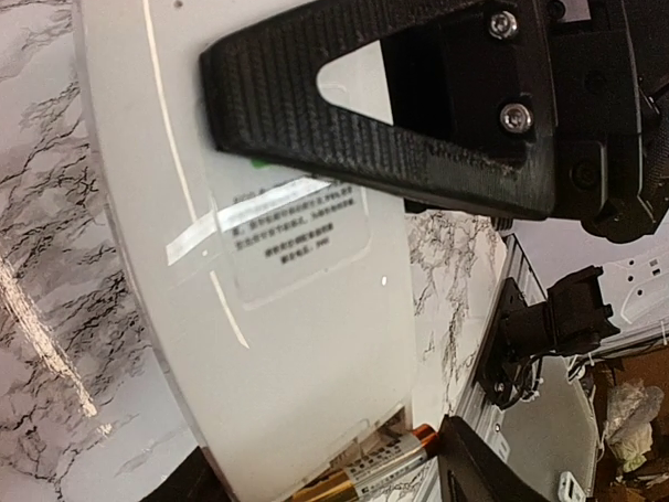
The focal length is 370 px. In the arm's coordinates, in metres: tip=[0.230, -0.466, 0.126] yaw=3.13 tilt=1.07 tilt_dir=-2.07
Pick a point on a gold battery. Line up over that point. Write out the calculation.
Gold battery: pixel (374, 471)
Going straight down, the gripper lands at: (339, 438)
Offset right in the image ≈ 0.001 m
Offset up in the image ≈ -0.009 m
Image right, in the arm's axes = (cos(yaw), sin(yaw)) = (cos(3.13), sin(3.13)) = (-1.000, 0.012)
Image up, in the arm's axes = (-sin(yaw), cos(yaw)) = (-0.012, -1.000)
Move = offset right * image right + offset up * image up = 0.001 * (-1.000, 0.012) + (-0.009) * (-0.012, -1.000) = (-0.001, 0.009) m
Target = tip + move = (0.230, -0.466) + (-0.001, 0.009) = (0.229, -0.457) m
Distance to move = sqrt((-0.001)^2 + 0.009^2) = 0.009 m
Lined up before the move (within 0.02 m)? 0.009 < 0.02, so yes
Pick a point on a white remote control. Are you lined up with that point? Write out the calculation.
White remote control: pixel (295, 303)
Going straight down, the gripper lands at: (339, 438)
Offset right in the image ≈ -0.037 m
Offset up in the image ≈ 0.024 m
Image right, in the arm's axes = (cos(yaw), sin(yaw)) = (cos(3.13), sin(3.13)) = (-1.000, 0.012)
Image up, in the arm's axes = (-sin(yaw), cos(yaw)) = (-0.012, -1.000)
Move = offset right * image right + offset up * image up = -0.037 * (-1.000, 0.012) + 0.024 * (-0.012, -1.000) = (0.037, -0.024) m
Target = tip + move = (0.230, -0.466) + (0.037, -0.024) = (0.267, -0.490) m
Distance to move = sqrt(0.037^2 + (-0.024)^2) = 0.044 m
Lined up (within 0.02 m)? 0.044 >= 0.02, so no
